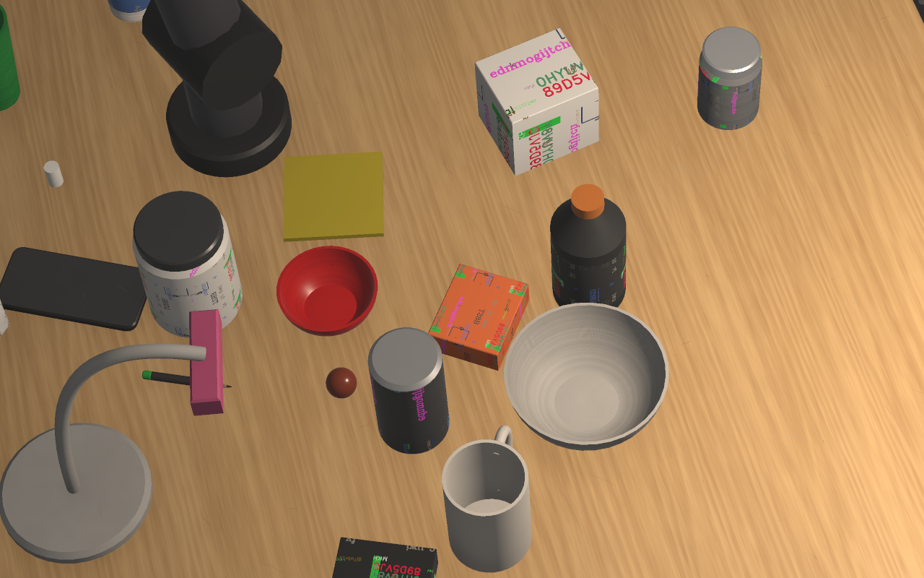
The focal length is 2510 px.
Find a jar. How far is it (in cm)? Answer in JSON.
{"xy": [729, 78], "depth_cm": 240.2}
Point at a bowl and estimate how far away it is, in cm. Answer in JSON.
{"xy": [586, 376], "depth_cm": 232.7}
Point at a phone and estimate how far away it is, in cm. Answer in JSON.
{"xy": [73, 289], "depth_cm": 240.3}
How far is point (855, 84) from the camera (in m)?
2.497
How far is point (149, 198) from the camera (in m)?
2.467
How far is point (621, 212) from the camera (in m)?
2.299
